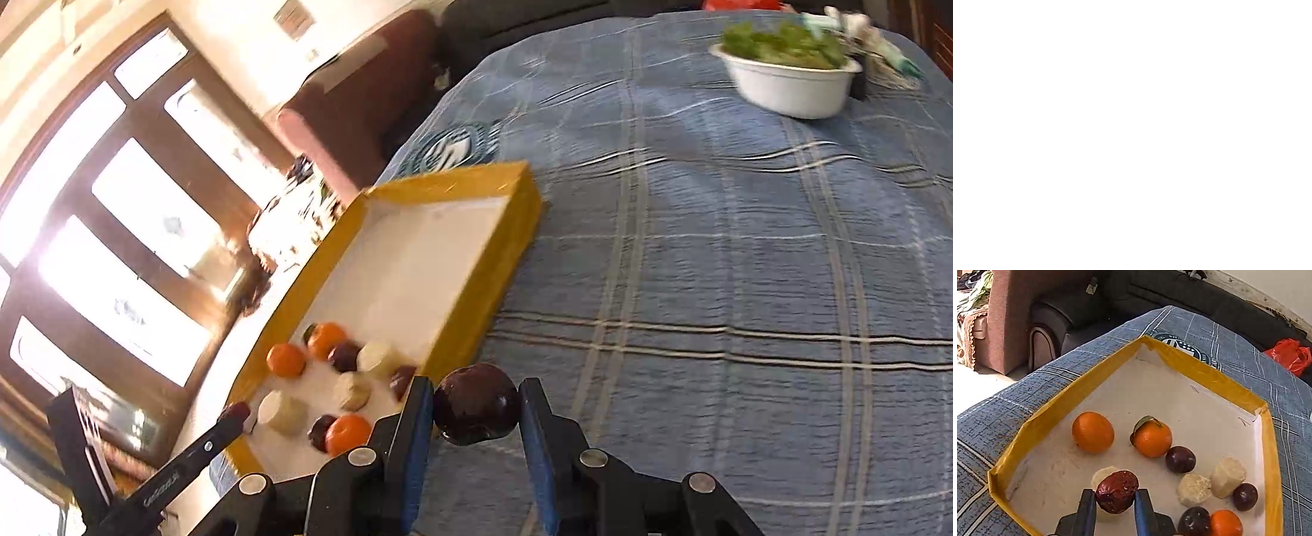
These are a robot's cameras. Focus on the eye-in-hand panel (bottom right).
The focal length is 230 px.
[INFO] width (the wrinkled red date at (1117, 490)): 1in.
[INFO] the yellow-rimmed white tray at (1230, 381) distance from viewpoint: 13in.
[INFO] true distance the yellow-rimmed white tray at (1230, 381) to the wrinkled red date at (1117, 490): 12in.
